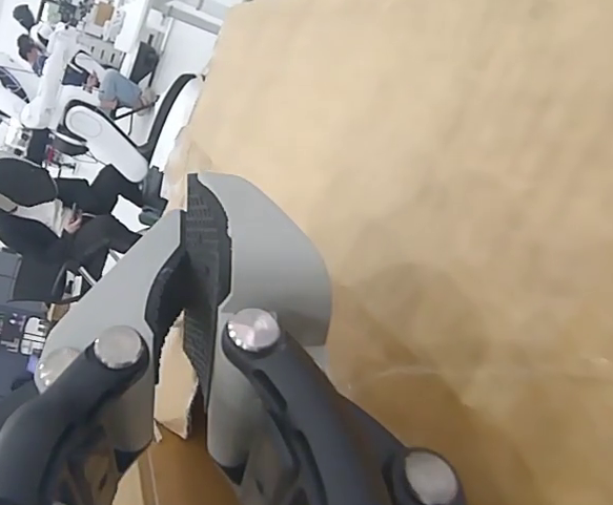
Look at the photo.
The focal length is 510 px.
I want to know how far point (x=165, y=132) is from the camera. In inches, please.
Approximately 85.4 inches
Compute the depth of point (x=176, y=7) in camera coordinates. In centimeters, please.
Approximately 218.0 centimeters
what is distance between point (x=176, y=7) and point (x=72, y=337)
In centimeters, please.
Approximately 245.6 centimeters
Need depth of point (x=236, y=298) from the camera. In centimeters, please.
Approximately 9.5 centimeters
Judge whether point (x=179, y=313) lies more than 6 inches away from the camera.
No
